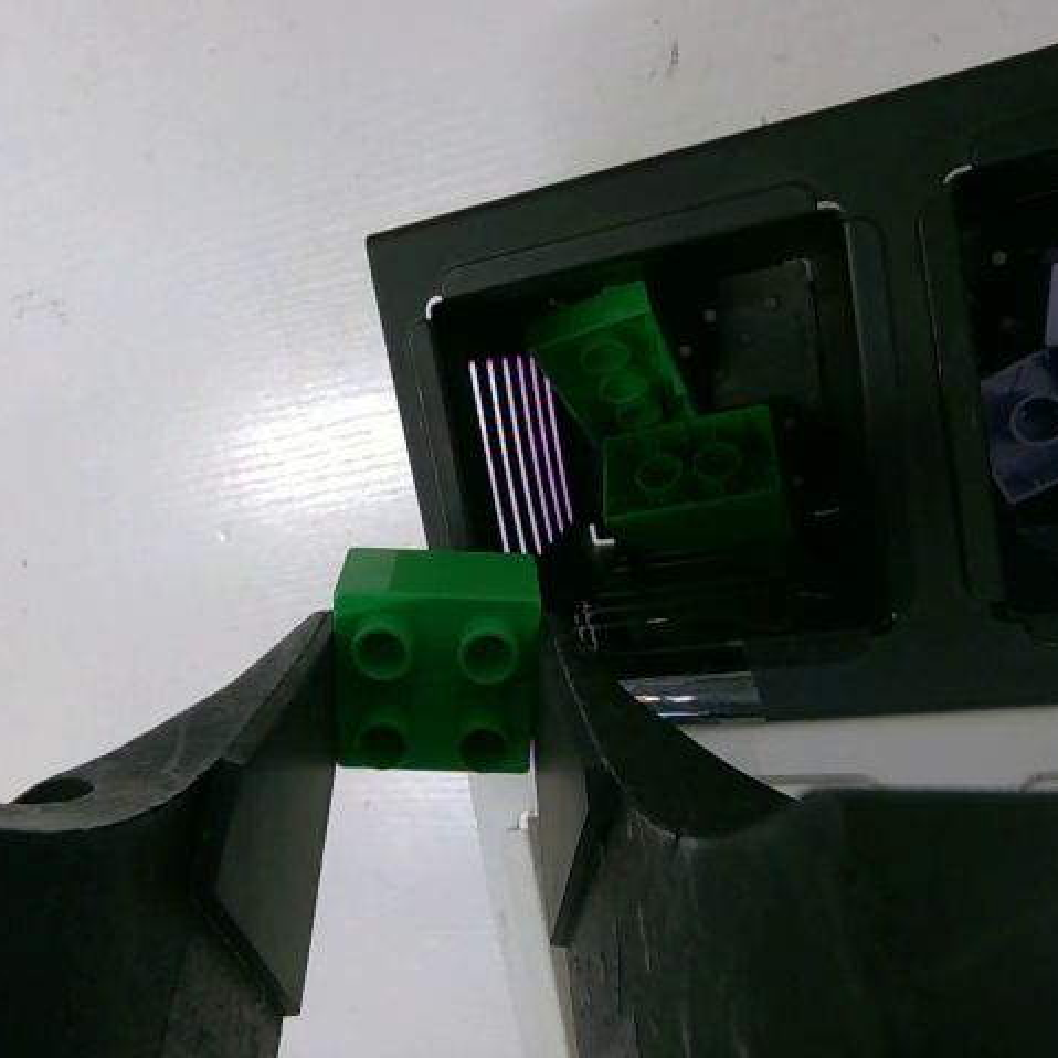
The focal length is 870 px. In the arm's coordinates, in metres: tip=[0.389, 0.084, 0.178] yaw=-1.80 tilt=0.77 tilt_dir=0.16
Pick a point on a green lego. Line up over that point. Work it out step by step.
Green lego: at (434, 626)
Where the gripper would land: (436, 633)
Offset right in the picture ~ 0.005 m
Offset up in the picture ~ 0.005 m
Picture right, in the arm's axes = (cos(yaw), sin(yaw)) = (cos(-1.80), sin(-1.80)) = (-0.227, -0.974)
Picture up, in the arm's axes = (-sin(yaw), cos(yaw)) = (0.974, -0.227)
Move = offset right * picture right + offset up * picture up = 0.005 * (-0.227, -0.974) + 0.005 * (0.974, -0.227) = (0.004, -0.006) m
New position = tip + move = (0.389, 0.084) + (0.004, -0.006) = (0.393, 0.078) m
Length of the move = sqrt(0.004**2 + (-0.006)**2) = 0.007 m
Lined up already (within 0.02 m)? 0.007 < 0.02, so yes
